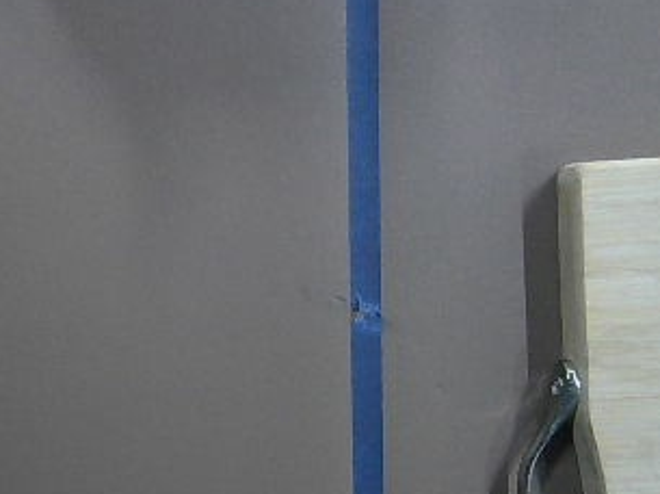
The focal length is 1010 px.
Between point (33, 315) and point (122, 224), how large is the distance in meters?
0.040

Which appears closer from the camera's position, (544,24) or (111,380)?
(111,380)

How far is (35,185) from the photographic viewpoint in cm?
30.6

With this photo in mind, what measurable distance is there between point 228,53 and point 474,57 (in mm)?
78

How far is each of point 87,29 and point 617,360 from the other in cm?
19.2

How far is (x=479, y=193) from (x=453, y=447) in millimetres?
81

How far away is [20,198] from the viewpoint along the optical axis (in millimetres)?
305

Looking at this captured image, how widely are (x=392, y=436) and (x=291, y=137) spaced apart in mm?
100

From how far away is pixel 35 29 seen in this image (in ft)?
1.007

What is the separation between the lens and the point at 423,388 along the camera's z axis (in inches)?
12.76

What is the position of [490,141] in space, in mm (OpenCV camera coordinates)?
(50, -33, 328)

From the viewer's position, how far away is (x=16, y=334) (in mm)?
305

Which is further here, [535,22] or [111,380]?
[535,22]

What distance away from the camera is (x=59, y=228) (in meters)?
0.307

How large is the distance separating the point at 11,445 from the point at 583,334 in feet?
0.589

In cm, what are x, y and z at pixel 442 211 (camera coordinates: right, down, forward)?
(3.5, -1.1, 32.6)

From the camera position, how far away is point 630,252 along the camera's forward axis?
0.318 metres

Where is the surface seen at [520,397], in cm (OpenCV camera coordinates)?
(6.0, 4.8, 32.8)

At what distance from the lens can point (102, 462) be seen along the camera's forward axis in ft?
1.011

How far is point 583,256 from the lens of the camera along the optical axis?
317 mm
